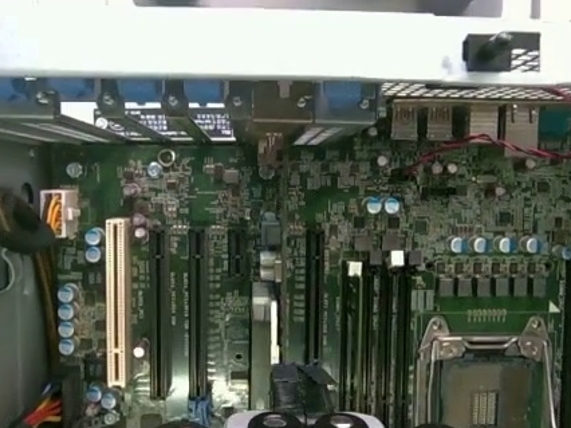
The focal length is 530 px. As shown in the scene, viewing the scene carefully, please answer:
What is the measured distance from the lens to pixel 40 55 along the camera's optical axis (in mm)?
124

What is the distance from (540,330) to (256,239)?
16.4 cm

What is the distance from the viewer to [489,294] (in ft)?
0.930

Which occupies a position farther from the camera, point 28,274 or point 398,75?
point 28,274

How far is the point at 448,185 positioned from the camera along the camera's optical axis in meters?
0.285

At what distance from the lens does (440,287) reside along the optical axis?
0.285m

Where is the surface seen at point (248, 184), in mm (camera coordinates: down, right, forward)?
(-16, -20, 279)

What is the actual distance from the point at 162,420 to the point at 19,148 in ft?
0.519

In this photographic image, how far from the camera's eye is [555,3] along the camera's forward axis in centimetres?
30.5

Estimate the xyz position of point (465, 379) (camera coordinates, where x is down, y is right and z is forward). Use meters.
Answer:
(0.090, 0.099, 0.289)

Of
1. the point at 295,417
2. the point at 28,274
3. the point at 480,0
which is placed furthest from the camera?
the point at 480,0

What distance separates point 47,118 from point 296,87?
8.1 centimetres

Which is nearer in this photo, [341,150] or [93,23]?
[93,23]

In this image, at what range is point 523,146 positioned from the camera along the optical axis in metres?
0.257

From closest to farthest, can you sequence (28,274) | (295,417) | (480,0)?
(295,417) < (28,274) < (480,0)

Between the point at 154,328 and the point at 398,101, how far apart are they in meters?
0.167

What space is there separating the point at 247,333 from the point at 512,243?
15.0cm

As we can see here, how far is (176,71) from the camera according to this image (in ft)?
0.414

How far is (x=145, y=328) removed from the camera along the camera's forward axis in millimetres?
277

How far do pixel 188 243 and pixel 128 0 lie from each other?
14.0 centimetres

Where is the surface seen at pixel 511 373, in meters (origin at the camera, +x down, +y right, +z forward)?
(0.088, 0.124, 0.291)

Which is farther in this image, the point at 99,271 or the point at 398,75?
the point at 99,271

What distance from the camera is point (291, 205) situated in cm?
28.1
